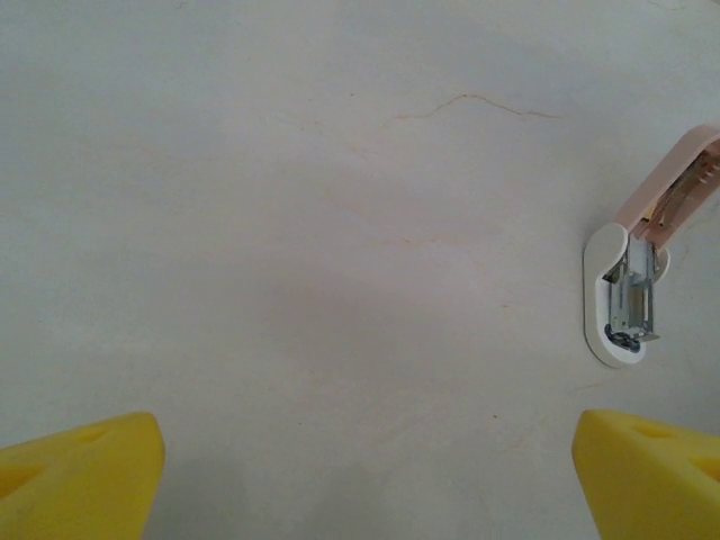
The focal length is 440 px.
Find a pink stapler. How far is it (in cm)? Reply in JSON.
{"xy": [626, 259], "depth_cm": 20.5}
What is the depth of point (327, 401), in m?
0.151
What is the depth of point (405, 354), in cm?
16.8
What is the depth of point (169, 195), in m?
0.166
